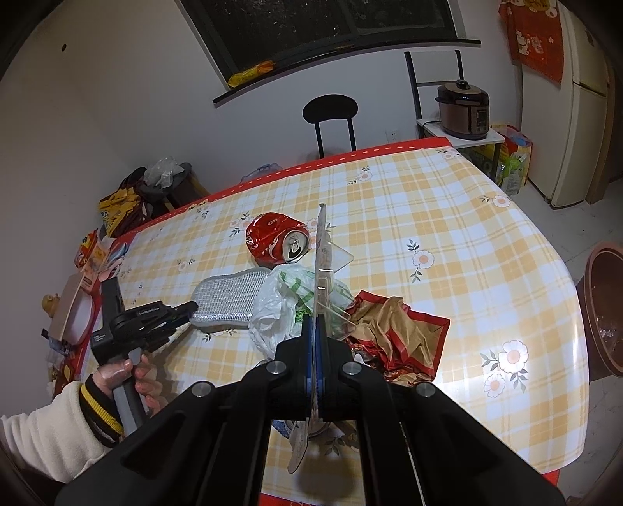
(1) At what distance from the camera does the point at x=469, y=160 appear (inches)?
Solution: about 42.7 inches
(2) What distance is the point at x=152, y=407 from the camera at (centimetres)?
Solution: about 20.4 centimetres
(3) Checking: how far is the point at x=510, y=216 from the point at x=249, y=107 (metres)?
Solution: about 1.261 metres
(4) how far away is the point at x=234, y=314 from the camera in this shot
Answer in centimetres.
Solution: about 32.2 centimetres
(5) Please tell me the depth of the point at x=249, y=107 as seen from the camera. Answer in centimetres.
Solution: about 106.3 centimetres
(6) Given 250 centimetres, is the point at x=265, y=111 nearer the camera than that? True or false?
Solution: true
